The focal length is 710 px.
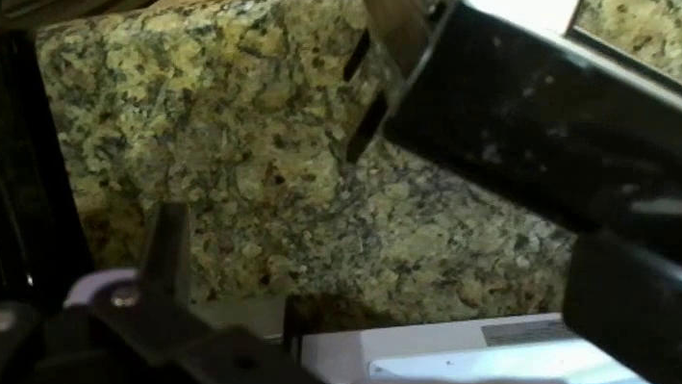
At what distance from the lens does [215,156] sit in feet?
1.473

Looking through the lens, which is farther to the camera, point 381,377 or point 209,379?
point 381,377

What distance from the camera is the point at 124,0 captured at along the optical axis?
64.1cm

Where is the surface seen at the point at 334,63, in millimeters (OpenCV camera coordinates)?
(-5, -78, 426)

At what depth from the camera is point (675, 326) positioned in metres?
0.133

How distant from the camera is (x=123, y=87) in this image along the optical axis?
1.409 ft

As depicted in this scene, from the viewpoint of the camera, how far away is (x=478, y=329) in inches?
18.14

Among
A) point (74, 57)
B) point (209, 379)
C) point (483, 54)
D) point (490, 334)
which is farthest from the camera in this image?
point (490, 334)

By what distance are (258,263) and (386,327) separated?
10.0 cm

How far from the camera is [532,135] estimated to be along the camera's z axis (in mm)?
148

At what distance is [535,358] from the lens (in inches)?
17.22

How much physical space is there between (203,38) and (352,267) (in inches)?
7.11

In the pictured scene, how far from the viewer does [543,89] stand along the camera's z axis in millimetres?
144

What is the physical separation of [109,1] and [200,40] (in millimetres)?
233

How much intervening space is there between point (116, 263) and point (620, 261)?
0.396 meters

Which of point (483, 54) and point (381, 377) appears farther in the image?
point (381, 377)

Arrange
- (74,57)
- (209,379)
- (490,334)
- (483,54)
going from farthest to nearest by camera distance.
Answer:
1. (490,334)
2. (74,57)
3. (483,54)
4. (209,379)

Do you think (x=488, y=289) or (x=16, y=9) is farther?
(x=488, y=289)

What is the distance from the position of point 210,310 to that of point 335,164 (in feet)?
0.417

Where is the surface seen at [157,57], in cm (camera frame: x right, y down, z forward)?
(-11.3, -8.3, 42.2)

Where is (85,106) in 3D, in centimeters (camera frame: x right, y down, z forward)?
(-16.4, -5.5, 43.4)

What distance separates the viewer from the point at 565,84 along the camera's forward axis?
0.471 ft

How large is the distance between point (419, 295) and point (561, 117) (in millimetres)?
355
